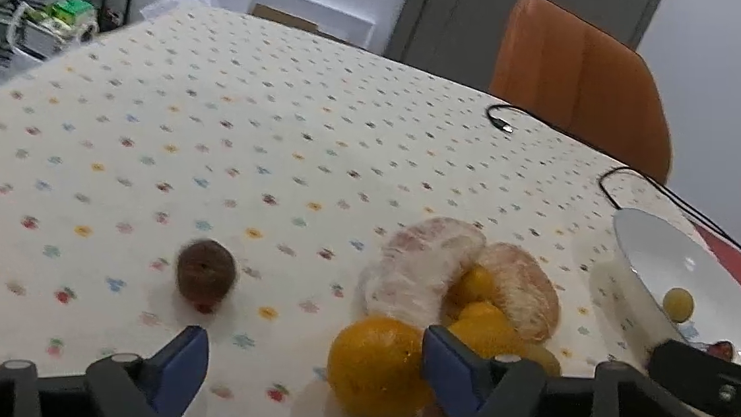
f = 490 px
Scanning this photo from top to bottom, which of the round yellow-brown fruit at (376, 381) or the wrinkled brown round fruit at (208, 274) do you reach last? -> The round yellow-brown fruit.
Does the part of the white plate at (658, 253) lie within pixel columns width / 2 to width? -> Yes.
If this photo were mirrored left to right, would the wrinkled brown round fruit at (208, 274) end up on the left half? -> No.
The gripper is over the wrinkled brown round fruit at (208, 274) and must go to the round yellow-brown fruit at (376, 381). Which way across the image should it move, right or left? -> Right.
